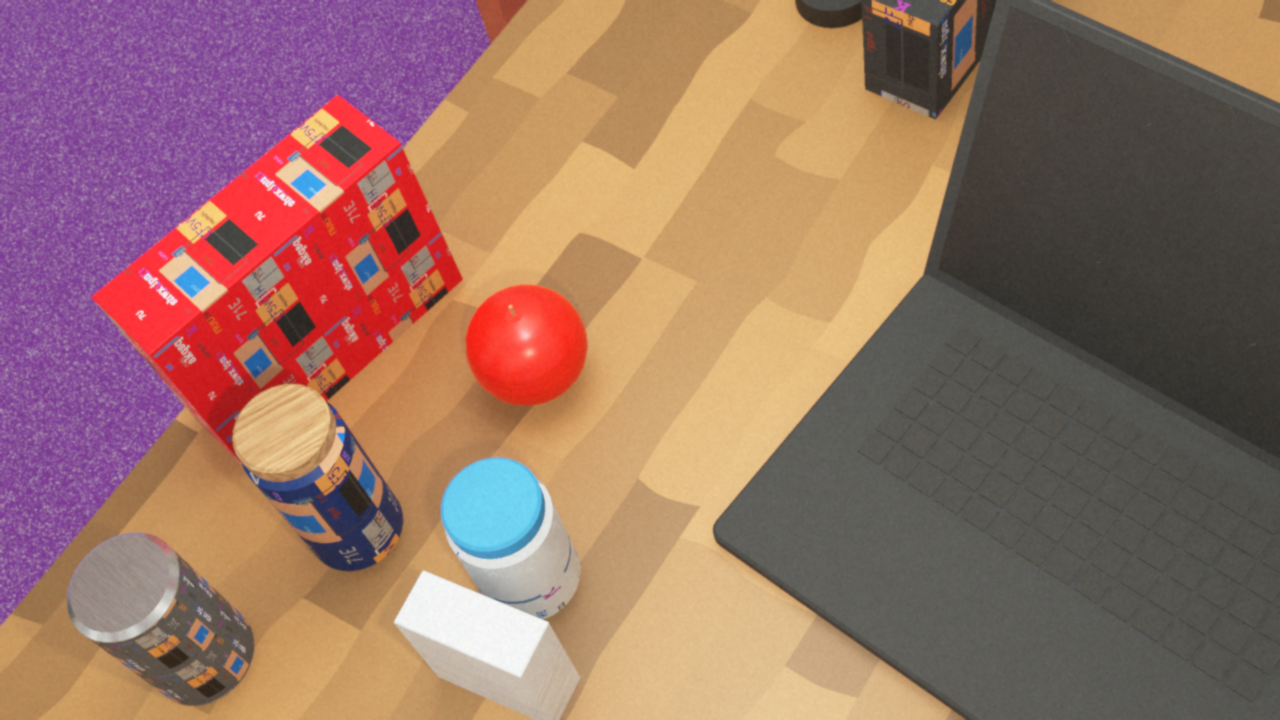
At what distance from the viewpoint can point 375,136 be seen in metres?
0.932

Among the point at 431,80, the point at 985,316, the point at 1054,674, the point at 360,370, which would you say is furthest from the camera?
the point at 431,80

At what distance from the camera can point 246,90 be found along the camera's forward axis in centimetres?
248.5

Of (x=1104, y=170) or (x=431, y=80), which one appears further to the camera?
(x=431, y=80)

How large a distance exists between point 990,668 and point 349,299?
0.464 metres

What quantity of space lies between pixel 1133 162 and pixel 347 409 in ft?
1.739

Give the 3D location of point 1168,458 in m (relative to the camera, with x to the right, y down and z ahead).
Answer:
(0.317, 0.059, 0.894)

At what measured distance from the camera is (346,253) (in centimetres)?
95.0

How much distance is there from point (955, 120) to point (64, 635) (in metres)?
0.698

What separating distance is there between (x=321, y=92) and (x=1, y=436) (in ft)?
2.424

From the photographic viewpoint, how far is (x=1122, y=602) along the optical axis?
0.854 m

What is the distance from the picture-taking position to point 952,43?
1021 mm

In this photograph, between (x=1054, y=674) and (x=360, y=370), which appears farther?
(x=360, y=370)

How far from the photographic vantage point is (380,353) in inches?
40.80

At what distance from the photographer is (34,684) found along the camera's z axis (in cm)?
94.8

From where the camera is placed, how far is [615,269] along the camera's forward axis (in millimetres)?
1043

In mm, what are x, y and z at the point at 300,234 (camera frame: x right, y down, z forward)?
(-207, -76, 909)
